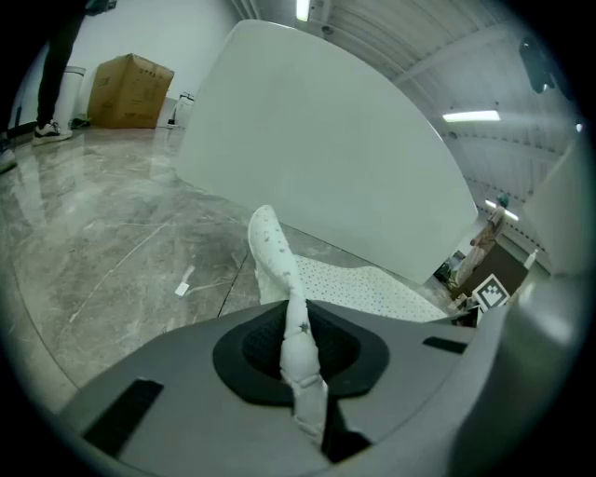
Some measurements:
What's the depth to the point at (x=244, y=186) (cm)? Reply in plain English. -> The point at (x=244, y=186) lies at roughly 39.5 centimeters from the camera.
If I'm looking through this camera, how far away is the point at (x=382, y=116) (cm)? Reply in plain English. -> The point at (x=382, y=116) has a depth from the camera of 28.8 centimeters.
So which is further, the point at (x=295, y=129) or the point at (x=203, y=279)? Reply in plain English. -> Out of the point at (x=295, y=129) and the point at (x=203, y=279), the one further from the camera is the point at (x=295, y=129).
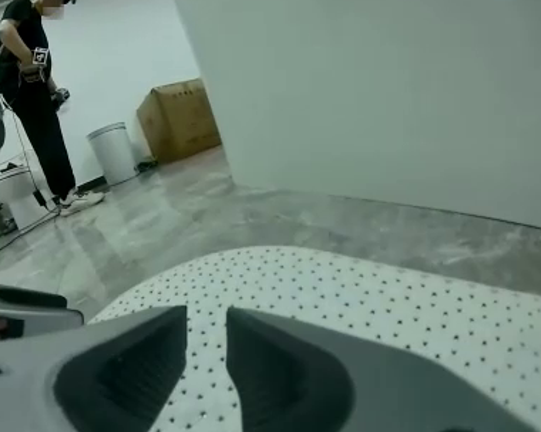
What's the depth to the point at (x=190, y=74) (cm)? Reply in plain English. -> The point at (x=190, y=74) lies at roughly 226.2 centimeters from the camera.
If I'm looking through this camera, how far away is the point at (x=321, y=20) (cm)? Reply in plain English. -> The point at (x=321, y=20) has a depth from the camera of 24.6 centimeters.
So which is further, the point at (x=336, y=223) or the point at (x=309, y=292)? Reply in plain English. -> Out of the point at (x=336, y=223) and the point at (x=309, y=292), the one further from the camera is the point at (x=336, y=223).
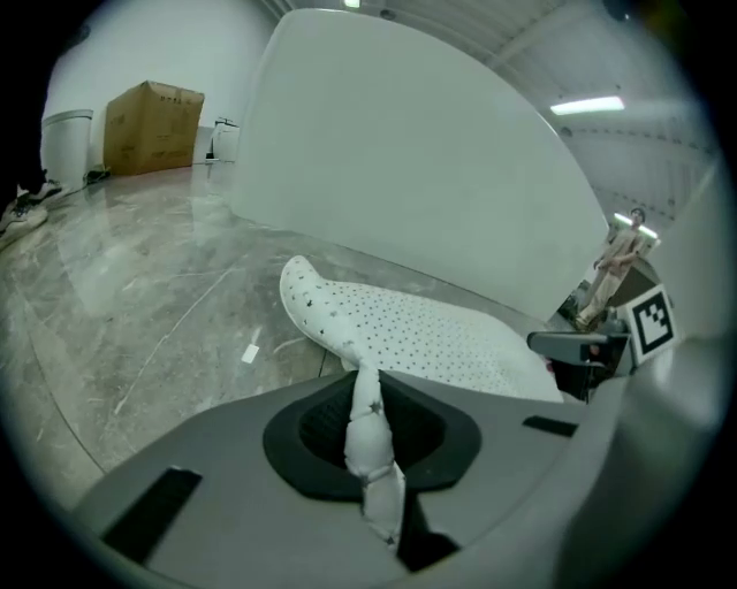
What's the depth to the point at (x=228, y=365) (cm)? Reply in plain English. -> The point at (x=228, y=365) lies at roughly 12.6 centimeters from the camera.
If I'm looking through this camera, how far away is the point at (x=211, y=310) (cm)? Reply in plain English. -> The point at (x=211, y=310) has a depth from the camera of 16.1 centimeters.
So which is further, the point at (x=449, y=236) or the point at (x=446, y=194)? Reply in plain English. -> Out of the point at (x=449, y=236) and the point at (x=446, y=194), the one further from the camera is the point at (x=449, y=236).
